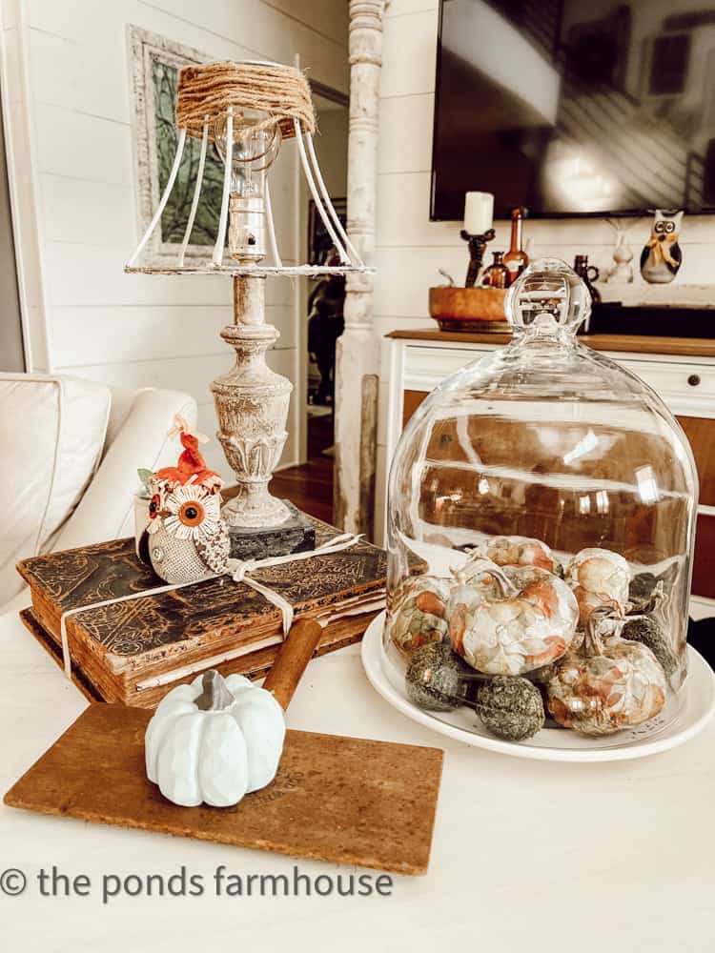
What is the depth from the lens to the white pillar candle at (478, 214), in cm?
223.4
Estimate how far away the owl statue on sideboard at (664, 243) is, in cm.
213.9
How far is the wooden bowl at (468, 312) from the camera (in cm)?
217.4
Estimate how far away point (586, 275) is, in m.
2.226
